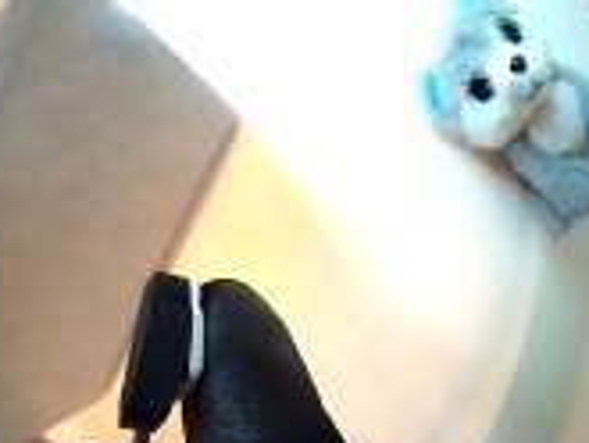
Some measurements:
Question: Estimate depth: pixel column 237, row 126.
Answer: 204 mm

Question: Depth to pixel column 308, row 241, please.
Answer: 201 mm

Question: Distance of pixel column 337, row 398 from the lens?
Answer: 198 mm

Question: Tell me how far into the scene pixel column 269, row 180 sits, measured from the camera.
Answer: 203 mm

Question: Could you estimate how far pixel column 237, row 187 is from the camera?
Answer: 206 mm

Question: how far away is pixel column 355, row 269 from the camera in this shot
Answer: 198 mm

